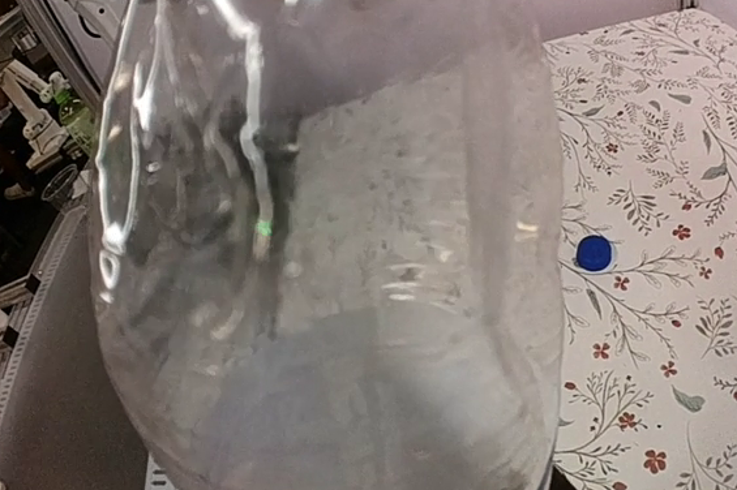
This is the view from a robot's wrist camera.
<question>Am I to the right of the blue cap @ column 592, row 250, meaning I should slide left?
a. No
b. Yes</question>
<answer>a</answer>
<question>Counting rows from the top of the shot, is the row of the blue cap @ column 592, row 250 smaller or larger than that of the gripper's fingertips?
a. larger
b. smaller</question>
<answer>b</answer>
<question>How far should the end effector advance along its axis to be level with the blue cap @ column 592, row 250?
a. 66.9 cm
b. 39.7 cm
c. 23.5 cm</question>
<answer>c</answer>
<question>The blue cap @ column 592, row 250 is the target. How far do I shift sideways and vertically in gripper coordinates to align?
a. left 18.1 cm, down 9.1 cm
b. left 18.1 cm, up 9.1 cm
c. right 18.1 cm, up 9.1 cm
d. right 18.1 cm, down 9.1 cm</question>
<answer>d</answer>
